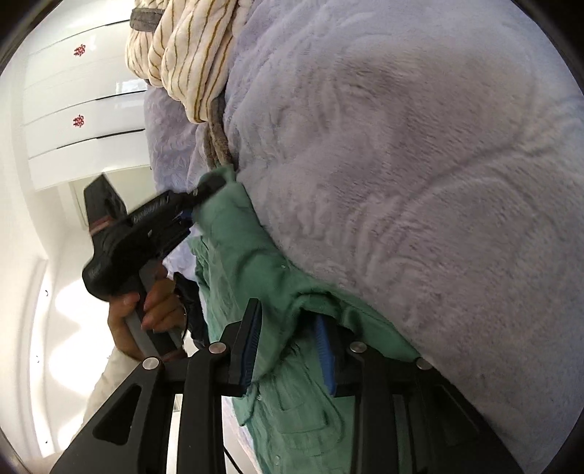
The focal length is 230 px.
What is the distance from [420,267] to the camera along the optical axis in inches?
2.68

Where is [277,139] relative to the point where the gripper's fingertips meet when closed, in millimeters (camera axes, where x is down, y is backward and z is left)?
(-108, -5, 8)

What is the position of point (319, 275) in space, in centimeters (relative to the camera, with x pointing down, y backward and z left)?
(1.4, -11.6, -1.6)

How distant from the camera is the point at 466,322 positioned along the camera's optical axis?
0.052 m

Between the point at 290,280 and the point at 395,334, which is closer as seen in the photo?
the point at 395,334

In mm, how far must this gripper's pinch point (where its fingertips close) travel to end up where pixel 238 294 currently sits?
36

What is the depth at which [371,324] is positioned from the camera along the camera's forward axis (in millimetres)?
86

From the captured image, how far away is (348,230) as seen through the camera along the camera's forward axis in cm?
9.6

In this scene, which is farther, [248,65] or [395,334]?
[248,65]

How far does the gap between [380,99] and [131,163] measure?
2376mm

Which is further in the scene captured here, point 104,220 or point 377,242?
point 104,220

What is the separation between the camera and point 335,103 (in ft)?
0.280

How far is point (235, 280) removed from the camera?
0.465 ft

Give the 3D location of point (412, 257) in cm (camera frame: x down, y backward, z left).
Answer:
(0.3, -7.1, -4.4)

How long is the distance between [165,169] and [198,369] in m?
0.594

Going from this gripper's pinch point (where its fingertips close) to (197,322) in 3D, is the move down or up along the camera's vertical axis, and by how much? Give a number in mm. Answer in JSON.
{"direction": "down", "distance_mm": 212}

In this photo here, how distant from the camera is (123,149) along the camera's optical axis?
61.13 inches

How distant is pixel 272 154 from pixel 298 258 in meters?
0.073

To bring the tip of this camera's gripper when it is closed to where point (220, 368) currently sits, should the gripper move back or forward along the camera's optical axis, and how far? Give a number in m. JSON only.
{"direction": "back", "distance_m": 0.060}

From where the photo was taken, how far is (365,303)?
91mm

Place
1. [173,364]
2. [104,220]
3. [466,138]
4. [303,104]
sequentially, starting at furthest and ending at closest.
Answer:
[104,220], [303,104], [173,364], [466,138]

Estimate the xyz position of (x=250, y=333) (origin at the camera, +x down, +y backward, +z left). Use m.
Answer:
(0.036, -0.090, 0.016)

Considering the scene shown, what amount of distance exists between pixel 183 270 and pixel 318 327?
29.26 inches

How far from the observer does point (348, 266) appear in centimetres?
9.9

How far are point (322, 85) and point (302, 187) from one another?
0.057 metres

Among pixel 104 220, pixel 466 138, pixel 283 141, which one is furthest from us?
pixel 104 220

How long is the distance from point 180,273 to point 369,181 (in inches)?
31.72
